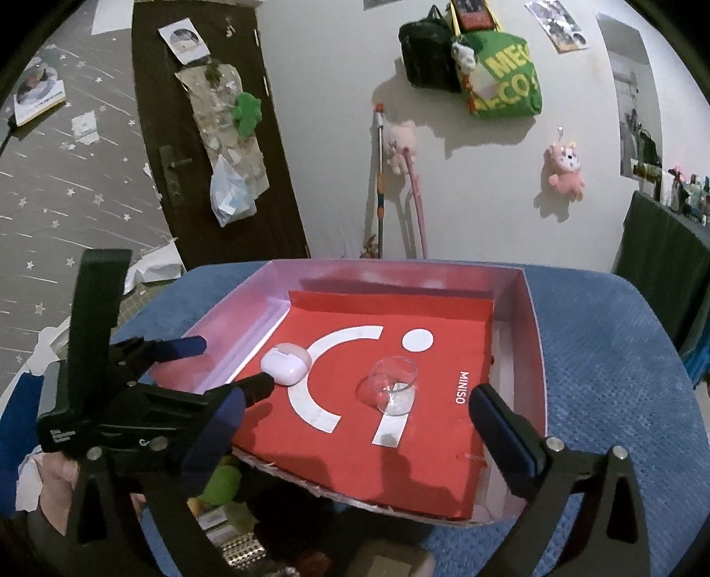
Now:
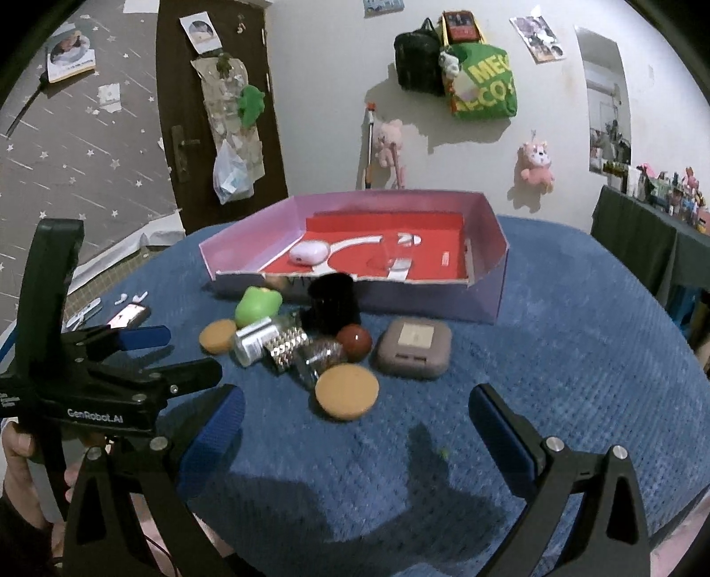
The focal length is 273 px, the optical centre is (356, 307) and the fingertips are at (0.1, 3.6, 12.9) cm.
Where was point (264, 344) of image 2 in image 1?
[222, 548]
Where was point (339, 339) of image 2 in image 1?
[296, 566]
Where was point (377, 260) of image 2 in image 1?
[370, 386]
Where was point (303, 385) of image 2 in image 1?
out of view
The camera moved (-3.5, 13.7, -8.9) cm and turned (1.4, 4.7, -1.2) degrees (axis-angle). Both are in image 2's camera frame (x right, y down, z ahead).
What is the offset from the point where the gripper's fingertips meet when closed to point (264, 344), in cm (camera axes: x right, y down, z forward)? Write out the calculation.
Match in image 1: (222, 548)
Lens distortion: too large to triangulate
Depth by eye ≈ 18.9 cm
Right of the camera ≈ -6.6 cm
Down from the camera ≈ 2.7 cm
From the fingertips = (right, down, depth) - fingertips = (-6.6, 2.7, 18.9) - (0.1, 3.6, 12.9) = (-6.7, -0.9, 6.0) cm
If I closed now, would that point be between the fingertips? no
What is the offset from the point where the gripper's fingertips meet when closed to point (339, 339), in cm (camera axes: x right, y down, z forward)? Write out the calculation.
Match in image 1: (296, 566)
Lens distortion: too large to triangulate
Depth by eye ≈ 19.0 cm
Right of the camera = (x - centre x) × depth / focal length = (339 - 356) × 19.0 / 273 = -1.2 cm
Down from the camera = (y - centre y) × depth / focal length = (339 - 307) × 19.0 / 273 = 2.2 cm
From the fingertips = (right, down, depth) - fingertips = (-1.2, 2.2, 19.0) - (0.1, 3.6, 12.9) = (-1.3, -1.4, 6.1) cm
If I closed now, would that point be between the fingertips? no
